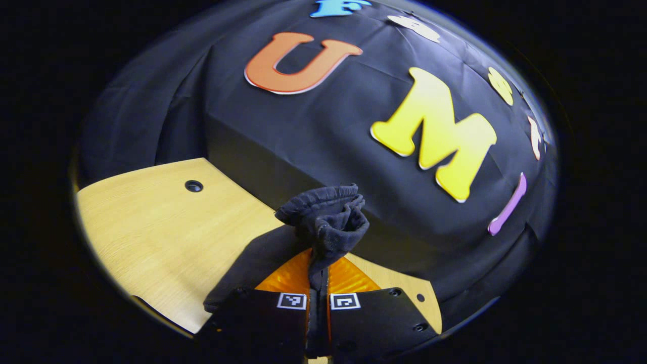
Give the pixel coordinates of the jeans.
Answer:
[328,217]

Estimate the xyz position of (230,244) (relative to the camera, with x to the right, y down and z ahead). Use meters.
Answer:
(-0.184, 0.135, 0.266)

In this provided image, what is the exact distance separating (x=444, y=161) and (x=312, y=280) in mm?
435

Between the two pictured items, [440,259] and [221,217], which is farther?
[440,259]

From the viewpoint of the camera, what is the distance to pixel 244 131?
0.390 m

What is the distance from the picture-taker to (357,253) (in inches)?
18.31

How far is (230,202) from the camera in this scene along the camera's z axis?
384 mm

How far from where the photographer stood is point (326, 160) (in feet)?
1.243

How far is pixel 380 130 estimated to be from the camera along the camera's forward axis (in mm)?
344

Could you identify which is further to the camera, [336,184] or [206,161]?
[206,161]

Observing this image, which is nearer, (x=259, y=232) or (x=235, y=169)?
(x=259, y=232)

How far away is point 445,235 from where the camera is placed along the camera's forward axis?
388mm

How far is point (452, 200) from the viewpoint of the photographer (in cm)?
35.7

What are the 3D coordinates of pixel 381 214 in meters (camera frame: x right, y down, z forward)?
(0.155, 0.087, 0.397)

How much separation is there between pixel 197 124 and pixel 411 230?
0.831 m

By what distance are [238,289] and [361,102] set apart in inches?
16.62

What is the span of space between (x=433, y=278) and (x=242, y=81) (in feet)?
3.567

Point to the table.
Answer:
[152,232]

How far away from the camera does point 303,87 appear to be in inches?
13.45
